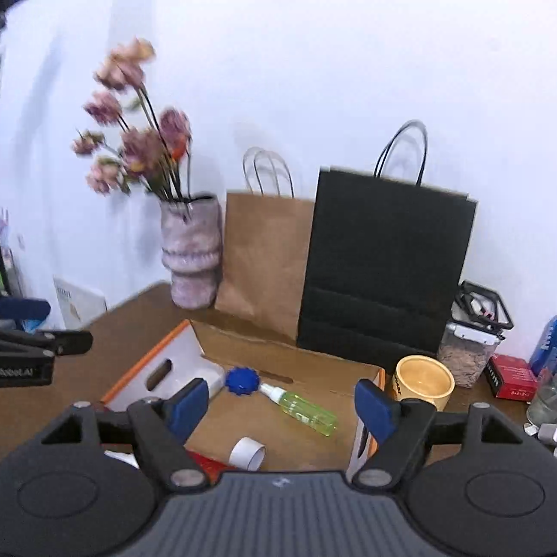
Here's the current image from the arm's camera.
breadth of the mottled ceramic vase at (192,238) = 4.9 in
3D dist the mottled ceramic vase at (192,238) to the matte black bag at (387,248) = 14.9 in
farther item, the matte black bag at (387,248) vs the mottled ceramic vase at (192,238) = the mottled ceramic vase
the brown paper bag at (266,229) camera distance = 23.5 in
